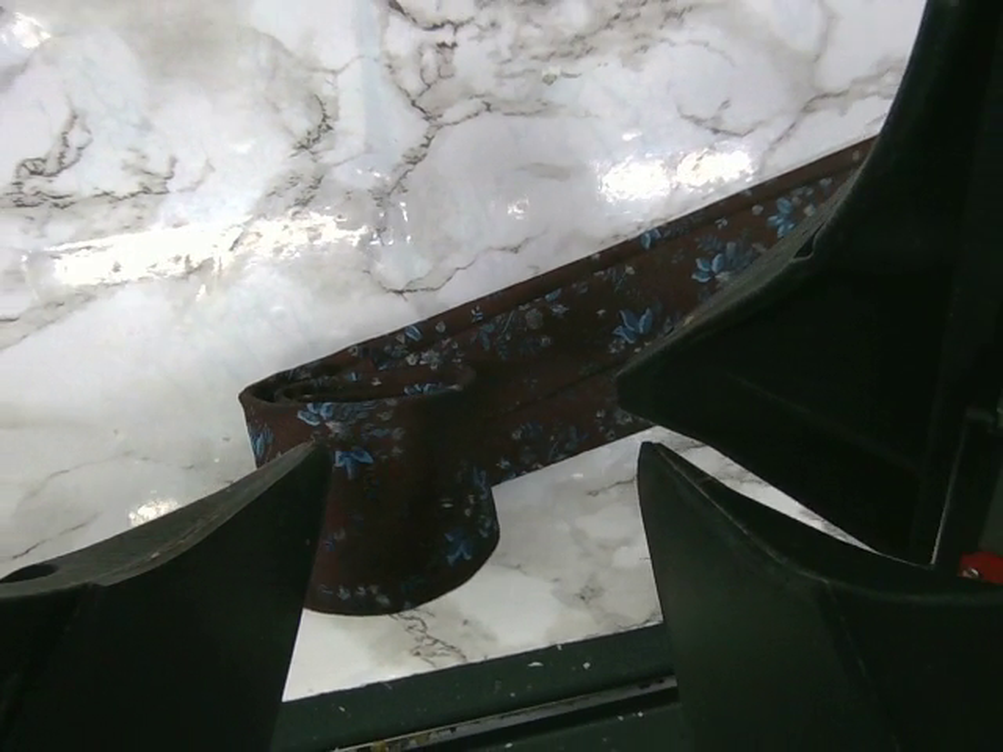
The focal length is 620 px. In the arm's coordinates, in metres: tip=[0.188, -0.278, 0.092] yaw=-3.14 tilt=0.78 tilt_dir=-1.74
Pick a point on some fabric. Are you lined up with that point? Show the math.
Fabric: at (492, 390)
Going straight down, the gripper lands at: (471, 445)
Offset right in the picture ≈ 0.013 m
Offset up in the picture ≈ 0.009 m
Picture right, in the arm's axes = (cos(yaw), sin(yaw)) = (cos(-3.14), sin(-3.14)) = (-1.000, -0.002)
Picture up, in the arm's axes = (-sin(yaw), cos(yaw)) = (0.002, -1.000)
Move = offset right × picture right + offset up × picture up = 0.013 × (-1.000, -0.002) + 0.009 × (0.002, -1.000) = (-0.013, -0.009) m
Target = tip + move = (0.188, -0.278) + (-0.013, -0.009) = (0.175, -0.287) m
Length of the move = √((-0.013)² + (-0.009)²) = 0.016 m
Lined up (within 0.02 m)? 0.016 < 0.02, so yes
